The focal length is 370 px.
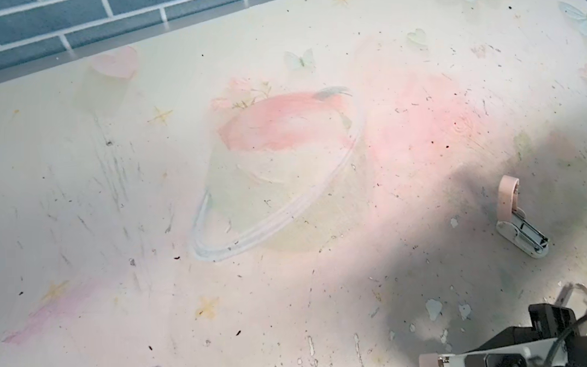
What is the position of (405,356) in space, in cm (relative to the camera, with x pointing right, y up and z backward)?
(11.4, -16.0, -36.0)

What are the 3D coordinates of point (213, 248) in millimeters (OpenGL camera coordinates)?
(-77, -62, -397)

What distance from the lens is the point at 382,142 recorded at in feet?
1.521

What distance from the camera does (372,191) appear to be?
433mm

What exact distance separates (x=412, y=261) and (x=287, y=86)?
262mm

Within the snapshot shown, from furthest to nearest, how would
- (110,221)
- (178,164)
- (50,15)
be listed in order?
1. (50,15)
2. (178,164)
3. (110,221)

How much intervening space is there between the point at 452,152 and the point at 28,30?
537 mm

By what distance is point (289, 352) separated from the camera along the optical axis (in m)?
0.359

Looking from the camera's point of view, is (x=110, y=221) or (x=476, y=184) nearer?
(x=110, y=221)

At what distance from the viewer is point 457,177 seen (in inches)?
17.61

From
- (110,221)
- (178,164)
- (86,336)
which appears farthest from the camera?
(178,164)

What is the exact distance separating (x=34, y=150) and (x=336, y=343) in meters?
0.371

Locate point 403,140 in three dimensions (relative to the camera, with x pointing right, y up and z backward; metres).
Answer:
(0.146, 0.051, -0.467)

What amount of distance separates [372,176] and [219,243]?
0.616 feet

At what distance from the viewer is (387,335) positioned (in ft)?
1.204

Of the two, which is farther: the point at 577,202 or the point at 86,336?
the point at 577,202

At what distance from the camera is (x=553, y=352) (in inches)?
8.96

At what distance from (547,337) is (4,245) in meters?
0.478

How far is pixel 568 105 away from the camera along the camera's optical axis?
51.2 cm

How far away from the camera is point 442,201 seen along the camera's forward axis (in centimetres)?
43.2

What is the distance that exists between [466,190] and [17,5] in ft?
1.826

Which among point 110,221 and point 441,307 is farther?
point 110,221

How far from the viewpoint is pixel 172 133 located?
0.452m
